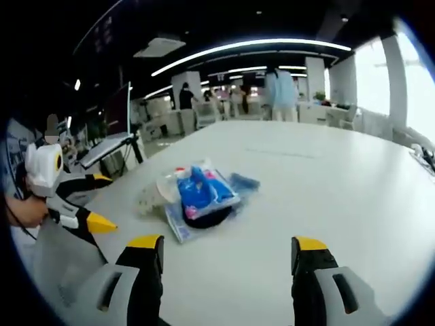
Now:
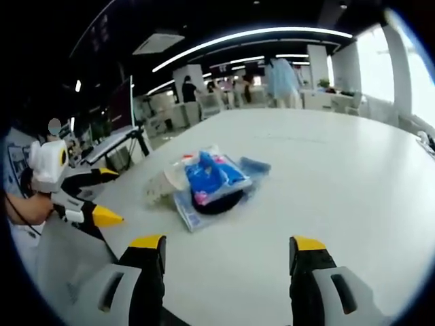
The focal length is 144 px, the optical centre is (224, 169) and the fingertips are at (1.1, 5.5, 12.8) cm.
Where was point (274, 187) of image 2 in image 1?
[264, 202]
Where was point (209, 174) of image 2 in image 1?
[200, 190]
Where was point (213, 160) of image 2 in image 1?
[204, 175]
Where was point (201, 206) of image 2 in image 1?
[191, 220]
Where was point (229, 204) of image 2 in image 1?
[218, 219]
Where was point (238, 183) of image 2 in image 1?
[226, 200]
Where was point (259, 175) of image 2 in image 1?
[248, 192]
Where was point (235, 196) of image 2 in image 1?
[224, 212]
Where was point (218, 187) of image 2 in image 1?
[207, 203]
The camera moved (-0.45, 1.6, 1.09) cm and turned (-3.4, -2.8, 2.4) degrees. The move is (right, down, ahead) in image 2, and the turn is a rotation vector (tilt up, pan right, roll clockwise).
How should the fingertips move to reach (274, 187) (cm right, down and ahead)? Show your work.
Match in image 1: (264, 202)
Lens distortion: small
With the camera's turn undone = (264, 202) rotated by (3.4, 2.8, -2.4) degrees = (272, 192)
Disparity in y = 192 - 187 = 5 px, too small to triangulate
Depth by eye ≈ 28.9 cm
Right of the camera ≈ 10.7 cm
Down from the camera ≈ 3.9 cm
From the fingertips = (right, down, depth) - fingertips = (10.7, 3.9, 28.9) - (1.1, 5.5, 12.8) = (9.6, -1.6, 16.1) cm
Between the fingers? no
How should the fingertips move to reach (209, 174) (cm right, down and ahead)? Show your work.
Match in image 1: (200, 190)
Lens distortion: small
With the camera's turn undone = (200, 190) rotated by (3.4, 2.8, -2.4) degrees = (208, 182)
Disparity in y = 182 - 174 = 8 px, too small to triangulate
Depth by eye ≈ 29.5 cm
Right of the camera ≈ -3.0 cm
Down from the camera ≈ 1.2 cm
From the fingertips = (right, down, depth) - fingertips = (-3.0, 1.2, 29.5) - (1.1, 5.5, 12.8) = (-4.1, -4.3, 16.7) cm
Between the fingers? no
